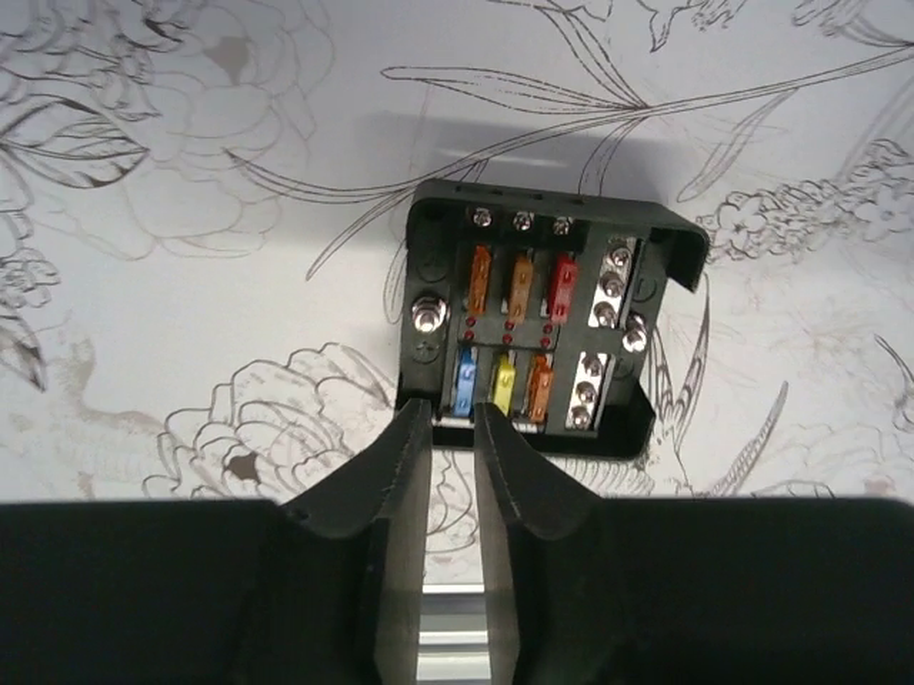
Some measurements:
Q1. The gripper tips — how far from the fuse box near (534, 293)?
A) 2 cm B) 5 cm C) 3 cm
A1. B

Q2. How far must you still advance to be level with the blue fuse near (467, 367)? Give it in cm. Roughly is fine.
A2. 3 cm

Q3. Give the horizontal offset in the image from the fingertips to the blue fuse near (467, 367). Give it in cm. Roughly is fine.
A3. 1 cm right

